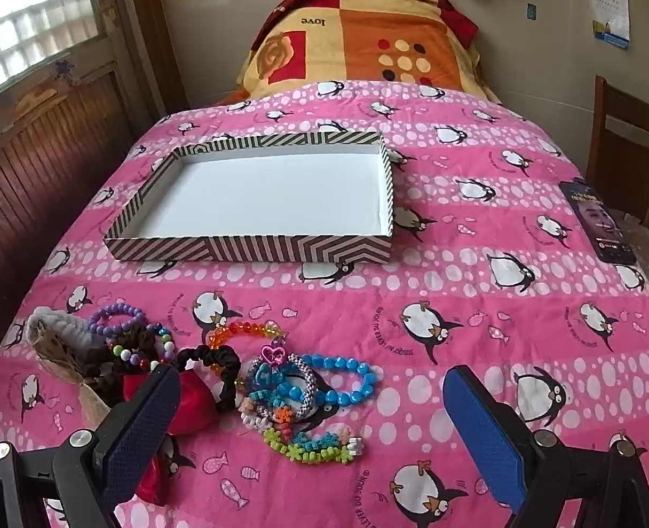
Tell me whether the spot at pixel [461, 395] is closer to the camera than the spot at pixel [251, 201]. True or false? true
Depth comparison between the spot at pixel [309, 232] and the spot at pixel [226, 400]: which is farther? I think the spot at pixel [309, 232].
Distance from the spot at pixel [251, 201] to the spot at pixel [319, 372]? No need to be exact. I get 0.24 m.
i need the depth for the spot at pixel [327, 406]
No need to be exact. Roughly 0.22 m.
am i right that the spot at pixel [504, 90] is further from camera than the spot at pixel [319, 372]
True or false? true
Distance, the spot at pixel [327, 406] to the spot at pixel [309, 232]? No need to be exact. Looks like 0.19 m.
